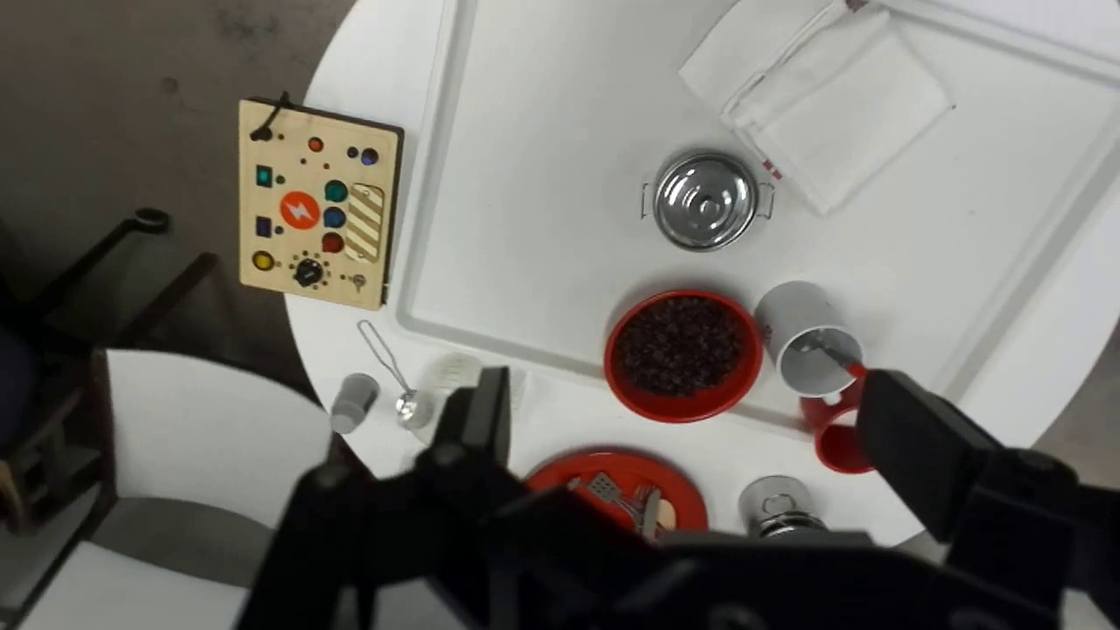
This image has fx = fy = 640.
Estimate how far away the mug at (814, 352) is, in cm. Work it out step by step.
True span ~ 12.5 cm
Edges: (773, 287), (839, 391)
Span in pixels = sqrt((839 - 773)**2 + (391 - 287)**2) = 123 px
Depth = focal length * true span / span in pixels = 640 * 12.5 / 123 = 65.0 cm
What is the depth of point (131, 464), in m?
1.276
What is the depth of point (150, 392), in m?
1.195
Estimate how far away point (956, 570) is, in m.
0.081
